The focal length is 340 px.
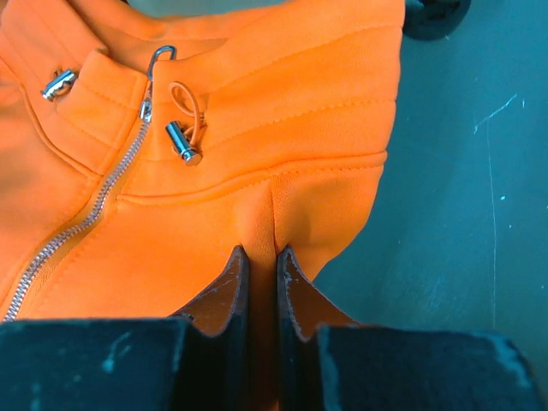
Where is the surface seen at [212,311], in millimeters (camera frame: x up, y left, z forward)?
(-25, 15, 80)

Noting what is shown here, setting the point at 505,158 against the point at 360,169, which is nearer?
the point at 360,169

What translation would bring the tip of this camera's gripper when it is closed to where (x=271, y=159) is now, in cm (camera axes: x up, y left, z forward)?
(4.3, -0.3, 0.8)

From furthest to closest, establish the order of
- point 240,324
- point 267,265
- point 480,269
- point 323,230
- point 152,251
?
point 480,269
point 152,251
point 323,230
point 267,265
point 240,324

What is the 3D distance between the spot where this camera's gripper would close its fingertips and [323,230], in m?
0.029

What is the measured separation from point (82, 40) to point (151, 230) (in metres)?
0.143

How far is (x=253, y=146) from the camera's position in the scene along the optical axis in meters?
0.166

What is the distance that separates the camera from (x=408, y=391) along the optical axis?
0.030 metres

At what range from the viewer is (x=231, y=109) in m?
0.178

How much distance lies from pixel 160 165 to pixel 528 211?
25.0cm

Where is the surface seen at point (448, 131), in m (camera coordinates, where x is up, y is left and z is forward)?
(0.057, -0.128, 0.245)

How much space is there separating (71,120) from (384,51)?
0.641ft

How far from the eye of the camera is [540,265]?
9.00 inches

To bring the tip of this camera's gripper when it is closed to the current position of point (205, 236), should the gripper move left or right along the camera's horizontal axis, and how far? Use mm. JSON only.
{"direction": "left", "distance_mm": 32}

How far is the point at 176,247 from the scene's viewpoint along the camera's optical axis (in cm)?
18.3

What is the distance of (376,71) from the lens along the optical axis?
0.520 ft

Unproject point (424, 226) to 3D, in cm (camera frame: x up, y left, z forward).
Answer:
(-1.3, -10.8, 24.1)

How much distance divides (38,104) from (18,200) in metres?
0.072

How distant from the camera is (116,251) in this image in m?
0.188

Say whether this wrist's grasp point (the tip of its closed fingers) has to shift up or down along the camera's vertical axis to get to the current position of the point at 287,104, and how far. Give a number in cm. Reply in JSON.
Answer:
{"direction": "up", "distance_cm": 7.2}

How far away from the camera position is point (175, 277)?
0.177 meters

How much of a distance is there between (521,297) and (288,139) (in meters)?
0.201

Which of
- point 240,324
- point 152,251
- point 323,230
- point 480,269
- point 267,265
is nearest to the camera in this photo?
point 240,324

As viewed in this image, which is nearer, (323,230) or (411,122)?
(323,230)

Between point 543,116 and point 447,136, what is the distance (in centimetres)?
6.7

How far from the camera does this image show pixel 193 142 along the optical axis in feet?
0.600

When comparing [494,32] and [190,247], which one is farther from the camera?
[494,32]
